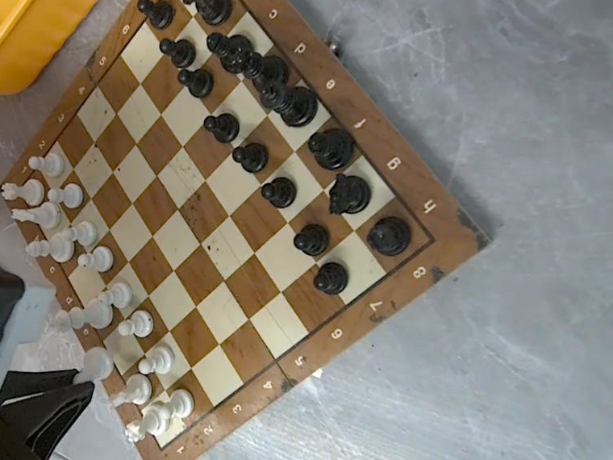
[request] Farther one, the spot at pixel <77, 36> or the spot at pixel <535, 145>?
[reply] The spot at pixel <77, 36> lies farther out.
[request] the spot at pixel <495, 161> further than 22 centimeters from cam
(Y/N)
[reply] Y
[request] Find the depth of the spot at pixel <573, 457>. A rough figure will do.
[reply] I'd estimate 28 centimeters.
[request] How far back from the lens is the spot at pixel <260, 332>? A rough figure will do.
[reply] It's roughly 31 centimeters from the lens.
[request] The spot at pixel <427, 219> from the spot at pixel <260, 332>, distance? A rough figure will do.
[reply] Roughly 10 centimeters.
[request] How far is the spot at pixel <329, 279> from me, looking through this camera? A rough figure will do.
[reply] Close to 28 centimeters.
